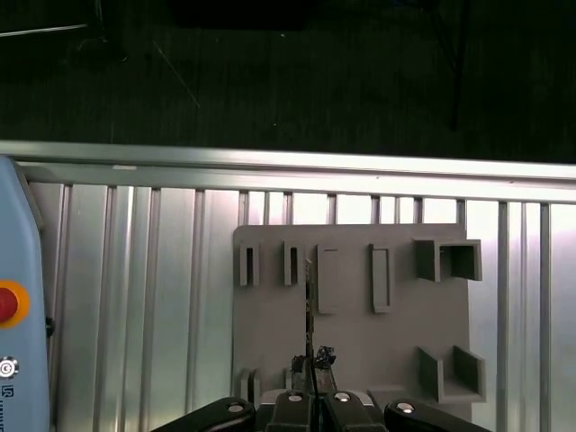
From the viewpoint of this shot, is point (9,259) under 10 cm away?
no

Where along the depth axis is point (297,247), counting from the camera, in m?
0.292 m

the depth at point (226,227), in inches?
12.5 in

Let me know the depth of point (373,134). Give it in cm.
111.3 cm

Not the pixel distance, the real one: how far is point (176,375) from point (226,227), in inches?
5.4 in

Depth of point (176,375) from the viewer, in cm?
31.1 cm

